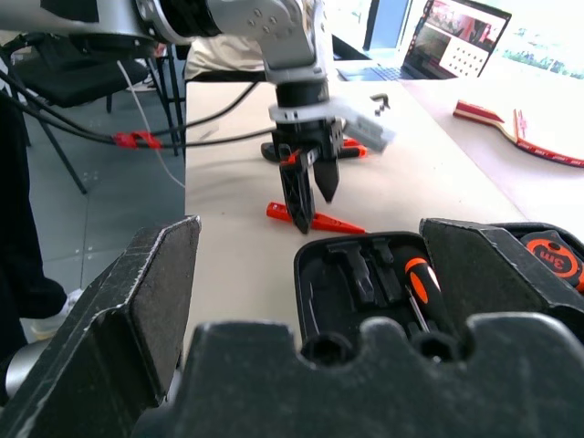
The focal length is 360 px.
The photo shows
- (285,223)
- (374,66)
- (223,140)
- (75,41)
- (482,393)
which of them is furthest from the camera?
(374,66)

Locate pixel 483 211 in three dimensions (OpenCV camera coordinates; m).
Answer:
(0.207, -0.007, 0.379)

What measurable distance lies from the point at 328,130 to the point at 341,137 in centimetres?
2.8

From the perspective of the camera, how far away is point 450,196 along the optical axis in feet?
1.31

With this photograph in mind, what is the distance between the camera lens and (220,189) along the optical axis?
0.41 meters

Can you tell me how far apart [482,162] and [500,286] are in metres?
0.44

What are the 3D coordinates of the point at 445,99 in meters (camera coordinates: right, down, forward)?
(0.261, -0.196, 0.591)

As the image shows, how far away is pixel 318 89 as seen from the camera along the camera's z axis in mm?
305

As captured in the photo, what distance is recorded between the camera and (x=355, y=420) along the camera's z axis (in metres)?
0.04

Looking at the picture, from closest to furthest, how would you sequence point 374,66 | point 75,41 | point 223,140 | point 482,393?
1. point 482,393
2. point 75,41
3. point 223,140
4. point 374,66

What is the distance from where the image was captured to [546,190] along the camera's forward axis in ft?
1.34

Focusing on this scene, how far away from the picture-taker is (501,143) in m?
0.48

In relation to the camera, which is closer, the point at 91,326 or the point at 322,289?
the point at 91,326

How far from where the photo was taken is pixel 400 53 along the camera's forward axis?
1.14 m

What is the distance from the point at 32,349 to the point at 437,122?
57.2cm

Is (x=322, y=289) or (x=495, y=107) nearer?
(x=322, y=289)

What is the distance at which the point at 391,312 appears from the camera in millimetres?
293

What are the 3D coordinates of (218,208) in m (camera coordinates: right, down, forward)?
(-0.074, -0.010, 0.386)

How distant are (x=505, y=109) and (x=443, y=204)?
0.912 ft

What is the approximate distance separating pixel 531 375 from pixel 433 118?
556 millimetres

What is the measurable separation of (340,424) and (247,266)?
293 millimetres

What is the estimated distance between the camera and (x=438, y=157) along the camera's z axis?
457 millimetres

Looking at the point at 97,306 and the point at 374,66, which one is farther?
the point at 374,66
